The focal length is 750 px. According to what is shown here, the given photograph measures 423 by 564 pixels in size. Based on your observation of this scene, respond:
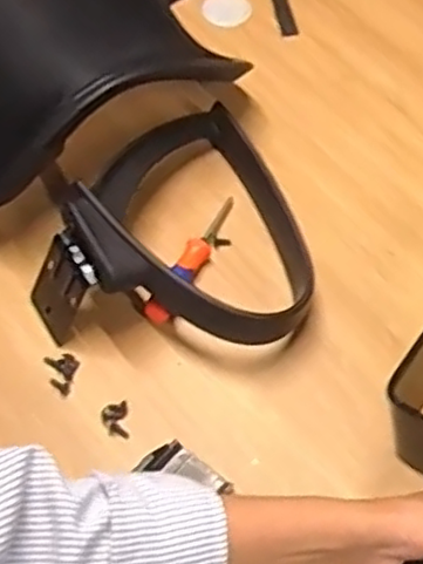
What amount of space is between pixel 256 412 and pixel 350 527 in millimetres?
325

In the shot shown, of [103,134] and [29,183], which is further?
[103,134]

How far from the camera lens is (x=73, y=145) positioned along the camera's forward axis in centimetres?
93.0

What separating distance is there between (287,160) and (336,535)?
57.3cm

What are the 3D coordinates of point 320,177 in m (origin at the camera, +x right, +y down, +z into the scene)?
(0.133, -0.126, 0.922)

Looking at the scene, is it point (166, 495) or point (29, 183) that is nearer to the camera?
point (166, 495)

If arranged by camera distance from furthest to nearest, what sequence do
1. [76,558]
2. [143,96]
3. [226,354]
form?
[143,96] > [226,354] > [76,558]

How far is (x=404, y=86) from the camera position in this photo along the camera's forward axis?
1.013m

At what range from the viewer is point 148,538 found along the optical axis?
0.412 m

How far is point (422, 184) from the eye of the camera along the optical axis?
0.927 metres

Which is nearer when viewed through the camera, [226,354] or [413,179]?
[226,354]

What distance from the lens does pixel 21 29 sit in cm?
101.9

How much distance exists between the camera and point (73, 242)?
2.567 feet

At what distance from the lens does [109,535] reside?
15.85 inches

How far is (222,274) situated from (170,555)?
19.24 inches

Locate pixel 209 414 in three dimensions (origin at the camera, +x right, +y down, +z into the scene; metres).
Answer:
(-0.002, 0.138, 0.776)

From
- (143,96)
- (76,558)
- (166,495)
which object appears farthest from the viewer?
(143,96)

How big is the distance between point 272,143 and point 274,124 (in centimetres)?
3.3

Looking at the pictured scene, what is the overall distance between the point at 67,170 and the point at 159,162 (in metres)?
0.113

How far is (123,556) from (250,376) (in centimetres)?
40.2

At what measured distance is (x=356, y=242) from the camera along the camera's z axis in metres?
0.862

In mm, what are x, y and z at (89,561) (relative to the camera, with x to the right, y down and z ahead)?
(-65, 148, 394)

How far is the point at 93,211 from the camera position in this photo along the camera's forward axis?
75.9 cm
